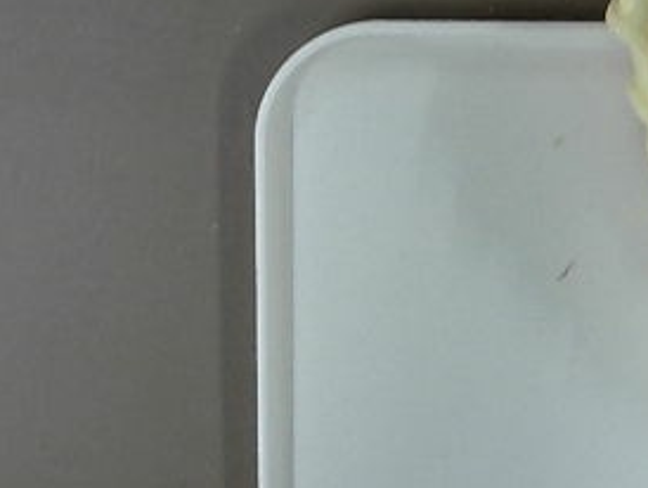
From the camera, how far is the surface at (377, 230)? Use cm. Answer: The camera is 33.2 centimeters from the surface at (377, 230).
Is the surface at (391, 275) out past 60 centimeters from the camera? Yes or no? Answer: no
From the surface at (476, 119), how far is the surface at (377, 230)? Use cm. Answer: It comes to 4.5 centimeters.
Please tell me the depth of the surface at (396, 361) as seen from the camera. Use cm. Answer: The depth is 34.7 centimeters.
